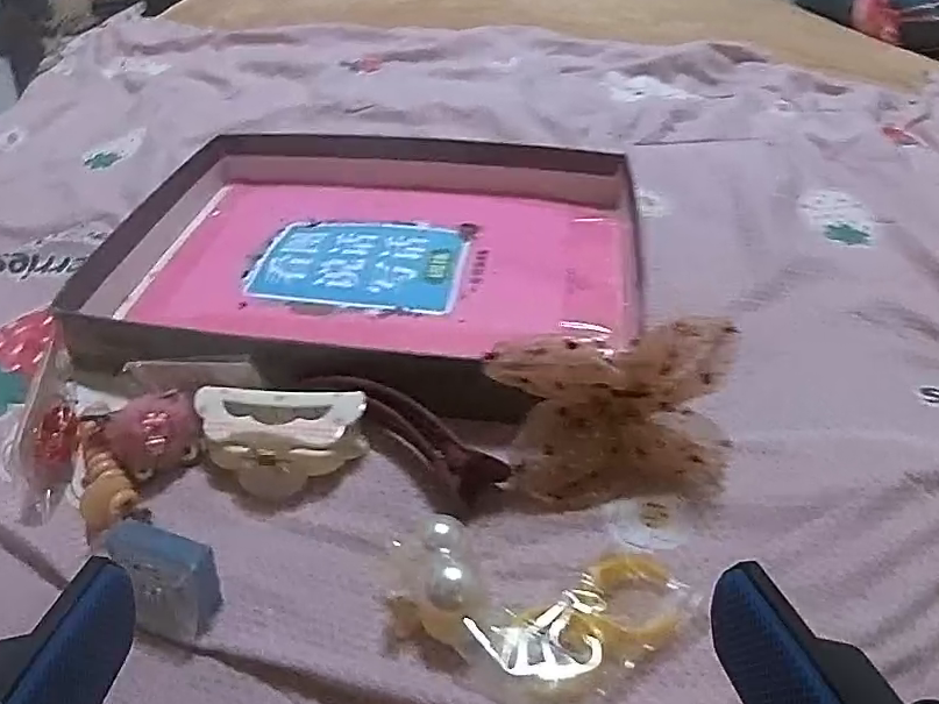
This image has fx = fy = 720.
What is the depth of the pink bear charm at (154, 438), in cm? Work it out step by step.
True span ≈ 3.3 cm
Edge pixels: (138, 399), (167, 468)
Span in pixels = √((167 − 138)² + (468 − 399)²) = 75 px
Depth = focal length × true span ÷ span in pixels = 720 × 3.3 ÷ 75 = 31.7 cm
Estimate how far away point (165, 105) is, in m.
0.633
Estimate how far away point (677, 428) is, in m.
0.280
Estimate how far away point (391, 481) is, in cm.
30.1
